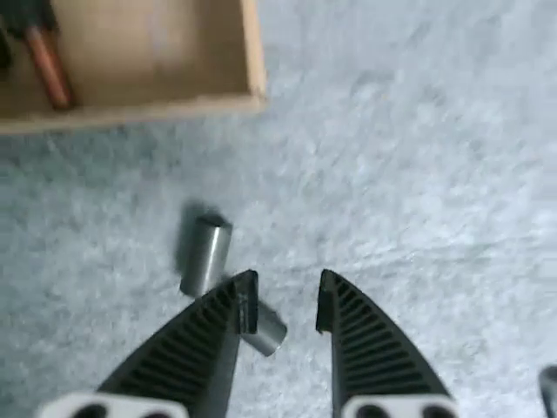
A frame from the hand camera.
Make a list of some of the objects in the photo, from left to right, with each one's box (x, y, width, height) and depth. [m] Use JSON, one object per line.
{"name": "orange and black tool", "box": [0, 0, 76, 111], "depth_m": 0.146}
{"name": "dark metal object", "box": [0, 32, 12, 39], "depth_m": 0.157}
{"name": "metal cylinder", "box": [24, 26, 52, 85], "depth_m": 0.149}
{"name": "dark metal object", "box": [98, 271, 160, 147], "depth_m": 0.083}
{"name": "metal cylinder", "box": [180, 215, 52, 83], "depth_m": 0.164}
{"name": "metal cylinder", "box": [242, 301, 45, 56], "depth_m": 0.176}
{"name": "dark metal object", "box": [316, 270, 132, 147], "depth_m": 0.098}

